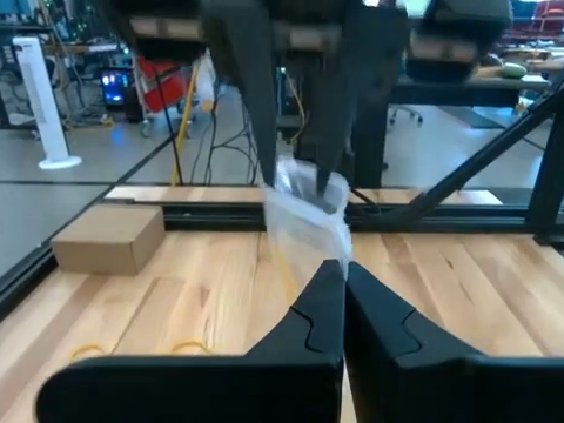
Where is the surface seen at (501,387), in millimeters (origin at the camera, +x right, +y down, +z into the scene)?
(21, 16, 34)

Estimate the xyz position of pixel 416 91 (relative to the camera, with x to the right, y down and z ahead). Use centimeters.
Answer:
(33.7, -30.1, 93.0)

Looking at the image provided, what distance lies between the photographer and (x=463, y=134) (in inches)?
149.59

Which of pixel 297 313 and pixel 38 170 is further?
pixel 38 170

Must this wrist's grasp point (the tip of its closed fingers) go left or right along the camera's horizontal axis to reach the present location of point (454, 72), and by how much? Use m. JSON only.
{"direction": "right", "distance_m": 0.075}

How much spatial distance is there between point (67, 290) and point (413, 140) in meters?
3.523

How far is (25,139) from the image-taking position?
155.12 inches

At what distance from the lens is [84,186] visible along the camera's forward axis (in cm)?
283.4

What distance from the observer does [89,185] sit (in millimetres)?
2857

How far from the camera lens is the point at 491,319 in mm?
421

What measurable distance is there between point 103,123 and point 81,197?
1874 millimetres

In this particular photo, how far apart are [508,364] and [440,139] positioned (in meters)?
3.957

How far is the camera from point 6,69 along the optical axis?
11.940 feet

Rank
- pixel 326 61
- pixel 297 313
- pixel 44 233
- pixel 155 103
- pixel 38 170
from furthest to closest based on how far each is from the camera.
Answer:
pixel 155 103 → pixel 38 170 → pixel 44 233 → pixel 326 61 → pixel 297 313

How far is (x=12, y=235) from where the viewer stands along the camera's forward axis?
2.180 metres

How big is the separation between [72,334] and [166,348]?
107 mm

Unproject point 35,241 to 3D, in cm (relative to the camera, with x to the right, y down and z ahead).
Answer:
(-131.9, 16.1, 212.2)

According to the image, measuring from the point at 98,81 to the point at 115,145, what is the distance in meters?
1.020

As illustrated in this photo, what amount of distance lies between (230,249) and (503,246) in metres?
0.418

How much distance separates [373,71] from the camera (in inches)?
6.87

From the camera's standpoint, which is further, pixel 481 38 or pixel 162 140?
pixel 162 140

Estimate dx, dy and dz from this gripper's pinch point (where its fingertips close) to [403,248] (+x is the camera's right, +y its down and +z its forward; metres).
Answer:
(0.167, 0.036, 0.455)

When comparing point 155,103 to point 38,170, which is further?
point 155,103

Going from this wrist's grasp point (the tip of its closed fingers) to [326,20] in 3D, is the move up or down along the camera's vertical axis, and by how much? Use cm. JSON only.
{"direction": "up", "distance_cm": 10.5}

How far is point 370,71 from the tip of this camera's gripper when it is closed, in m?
0.110

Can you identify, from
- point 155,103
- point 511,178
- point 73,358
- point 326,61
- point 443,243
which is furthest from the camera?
point 155,103

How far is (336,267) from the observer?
9.9 centimetres
